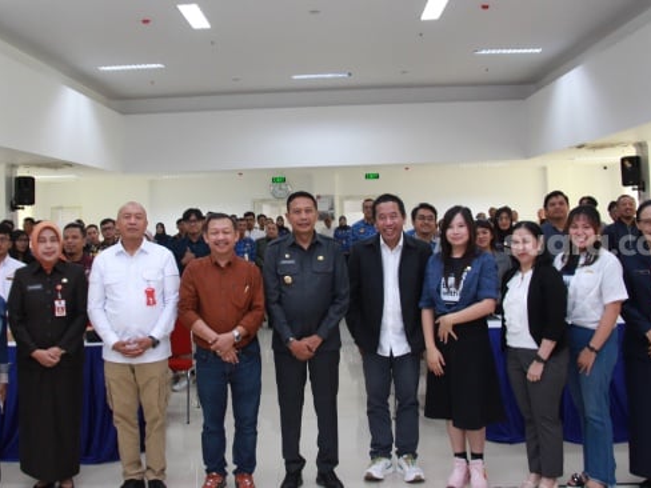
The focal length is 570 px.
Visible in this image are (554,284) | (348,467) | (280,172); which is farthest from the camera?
(280,172)

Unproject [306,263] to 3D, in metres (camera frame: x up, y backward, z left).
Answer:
(-0.11, -3.15, 0.11)

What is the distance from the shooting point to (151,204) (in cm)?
1485

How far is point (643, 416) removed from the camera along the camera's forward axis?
10.2 ft

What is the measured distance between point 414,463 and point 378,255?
1215 mm

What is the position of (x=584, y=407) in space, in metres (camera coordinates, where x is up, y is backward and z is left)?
(-0.86, -3.11, -1.35)

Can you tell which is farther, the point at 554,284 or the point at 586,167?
the point at 586,167

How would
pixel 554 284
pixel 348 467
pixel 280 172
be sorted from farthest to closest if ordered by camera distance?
pixel 280 172 > pixel 348 467 > pixel 554 284

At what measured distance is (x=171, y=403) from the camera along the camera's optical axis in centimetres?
493

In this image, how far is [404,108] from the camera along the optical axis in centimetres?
1186

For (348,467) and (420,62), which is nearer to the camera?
(348,467)

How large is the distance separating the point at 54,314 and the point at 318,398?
1505mm

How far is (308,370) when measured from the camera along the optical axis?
3248 millimetres

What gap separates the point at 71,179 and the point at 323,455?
1294 centimetres

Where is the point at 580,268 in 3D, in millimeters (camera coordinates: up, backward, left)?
(-128, -3094, -1325)

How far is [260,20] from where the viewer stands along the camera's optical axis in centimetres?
790

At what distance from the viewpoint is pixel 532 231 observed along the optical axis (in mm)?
3084

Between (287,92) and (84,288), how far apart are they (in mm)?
9445

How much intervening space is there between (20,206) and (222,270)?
27.6ft

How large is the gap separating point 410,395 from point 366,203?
3.72 metres

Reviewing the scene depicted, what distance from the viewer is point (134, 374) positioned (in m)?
3.06

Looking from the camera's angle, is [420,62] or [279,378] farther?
[420,62]

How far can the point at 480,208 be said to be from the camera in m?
14.9
